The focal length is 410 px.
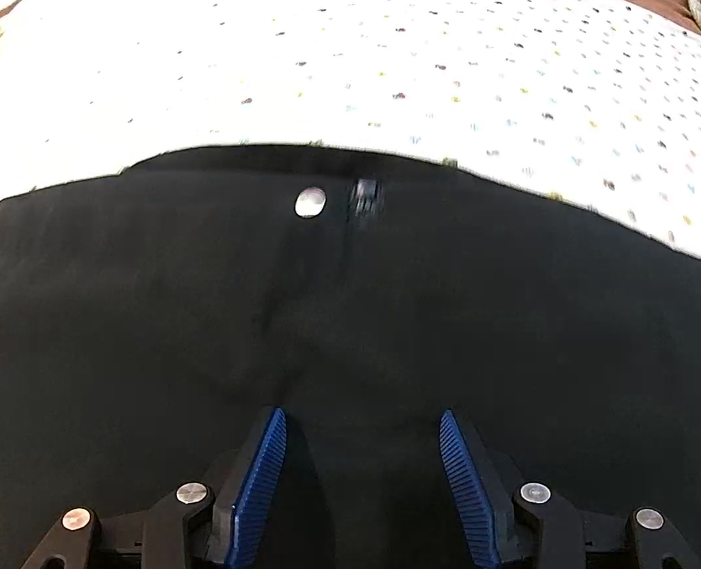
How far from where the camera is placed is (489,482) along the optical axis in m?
0.09

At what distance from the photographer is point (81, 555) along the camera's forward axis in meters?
0.06

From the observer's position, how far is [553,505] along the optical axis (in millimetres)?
74

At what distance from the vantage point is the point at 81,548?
60 millimetres

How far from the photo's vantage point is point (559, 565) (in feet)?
0.19

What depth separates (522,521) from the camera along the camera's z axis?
0.244ft

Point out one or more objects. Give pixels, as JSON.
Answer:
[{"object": "metal button", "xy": [309, 202]}]
